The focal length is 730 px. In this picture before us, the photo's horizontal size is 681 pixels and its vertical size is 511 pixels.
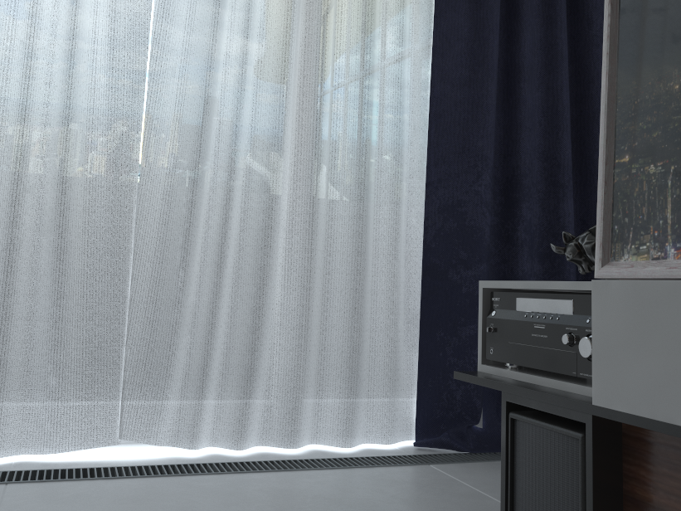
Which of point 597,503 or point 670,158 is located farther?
point 597,503

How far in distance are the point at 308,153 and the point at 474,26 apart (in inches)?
29.7

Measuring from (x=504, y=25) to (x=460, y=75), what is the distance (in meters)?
0.29

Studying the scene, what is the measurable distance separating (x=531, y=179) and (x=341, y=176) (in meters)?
0.68

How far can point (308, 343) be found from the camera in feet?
7.26

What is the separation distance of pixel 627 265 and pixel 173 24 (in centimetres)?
154

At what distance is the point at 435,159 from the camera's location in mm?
2376

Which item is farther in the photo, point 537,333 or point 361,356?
point 361,356

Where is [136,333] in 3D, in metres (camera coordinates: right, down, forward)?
(-0.56, 0.21, 2.06)

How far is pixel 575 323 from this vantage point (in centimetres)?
127

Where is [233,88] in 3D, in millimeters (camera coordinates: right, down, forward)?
(-322, -502, 2169)

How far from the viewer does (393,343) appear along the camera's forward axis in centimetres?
232

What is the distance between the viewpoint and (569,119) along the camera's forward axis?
8.21 ft

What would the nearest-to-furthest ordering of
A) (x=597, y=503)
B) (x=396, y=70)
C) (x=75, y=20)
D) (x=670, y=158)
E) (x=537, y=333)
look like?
(x=670, y=158) < (x=597, y=503) < (x=537, y=333) < (x=75, y=20) < (x=396, y=70)

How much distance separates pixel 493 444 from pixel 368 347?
1.64 feet

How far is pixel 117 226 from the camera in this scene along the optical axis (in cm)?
204

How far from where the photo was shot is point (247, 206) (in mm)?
2206

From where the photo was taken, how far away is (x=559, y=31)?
8.22 feet

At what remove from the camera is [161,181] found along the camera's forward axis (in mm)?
2109

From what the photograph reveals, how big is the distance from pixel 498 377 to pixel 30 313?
1.26 metres

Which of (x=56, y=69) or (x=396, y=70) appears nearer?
(x=56, y=69)

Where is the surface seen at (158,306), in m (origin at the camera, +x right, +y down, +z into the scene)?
(-0.51, 0.14, 2.09)

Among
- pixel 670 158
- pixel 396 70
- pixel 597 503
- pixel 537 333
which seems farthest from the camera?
pixel 396 70
